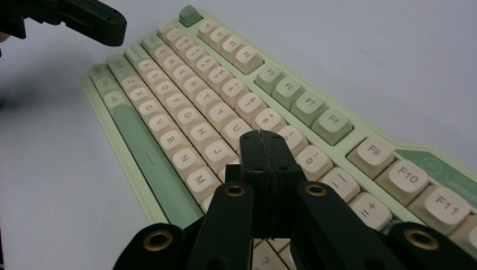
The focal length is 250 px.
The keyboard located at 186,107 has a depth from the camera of 7.0 in.
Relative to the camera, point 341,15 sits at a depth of 10.4 in.
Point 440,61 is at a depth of 8.2 in.
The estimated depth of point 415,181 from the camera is 4.7 in.
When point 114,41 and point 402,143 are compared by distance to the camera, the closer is point 402,143.
